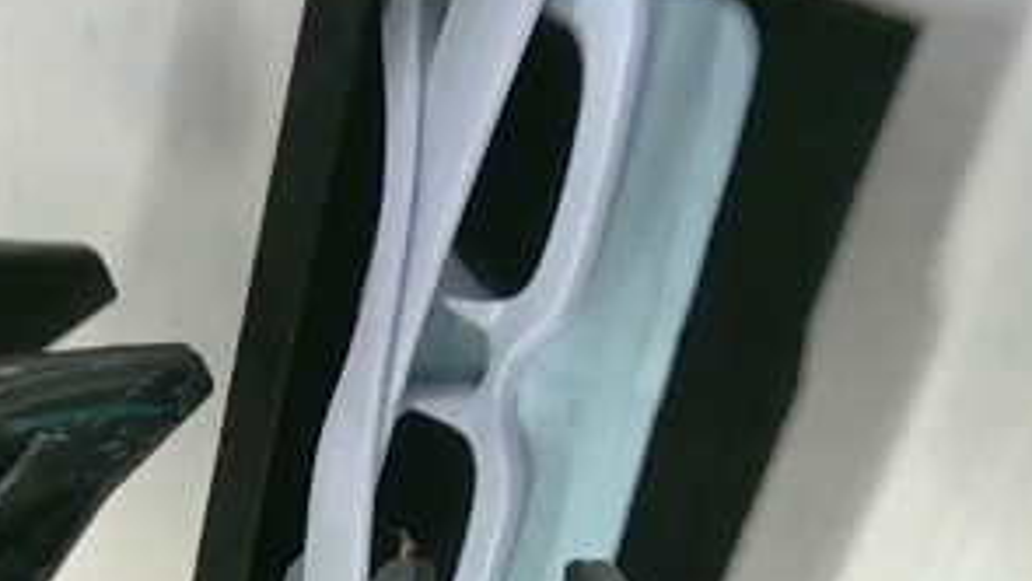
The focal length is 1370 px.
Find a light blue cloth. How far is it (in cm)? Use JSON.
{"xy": [592, 390], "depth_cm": 24.8}
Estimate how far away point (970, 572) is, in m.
0.226
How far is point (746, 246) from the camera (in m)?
0.230
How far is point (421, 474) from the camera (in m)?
0.254
